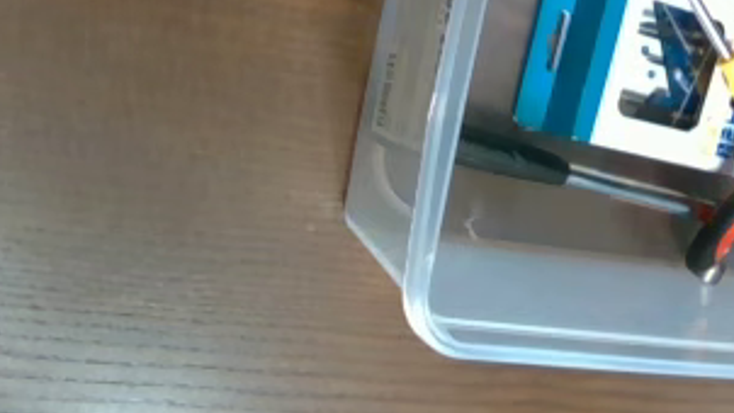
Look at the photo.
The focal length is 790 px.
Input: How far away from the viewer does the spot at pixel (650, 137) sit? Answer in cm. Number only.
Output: 31.7
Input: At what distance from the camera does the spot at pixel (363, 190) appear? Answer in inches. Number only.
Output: 12.0
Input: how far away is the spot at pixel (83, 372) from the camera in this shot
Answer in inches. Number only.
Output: 11.5
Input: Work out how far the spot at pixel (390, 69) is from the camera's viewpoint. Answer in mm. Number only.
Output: 287
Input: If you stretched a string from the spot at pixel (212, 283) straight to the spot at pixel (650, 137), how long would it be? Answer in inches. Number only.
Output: 7.2
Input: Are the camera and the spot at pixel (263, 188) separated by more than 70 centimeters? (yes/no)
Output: No.
